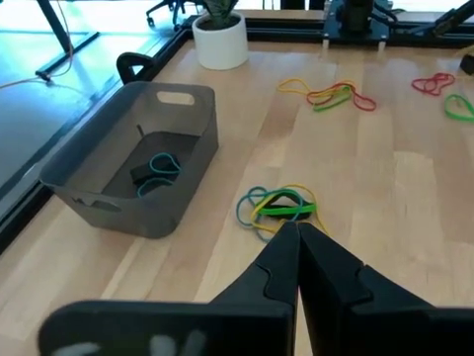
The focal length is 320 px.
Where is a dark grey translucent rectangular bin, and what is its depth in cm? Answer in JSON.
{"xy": [141, 127], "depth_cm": 47.8}
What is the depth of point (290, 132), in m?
0.47
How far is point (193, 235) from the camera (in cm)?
36.1
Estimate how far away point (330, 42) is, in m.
0.64
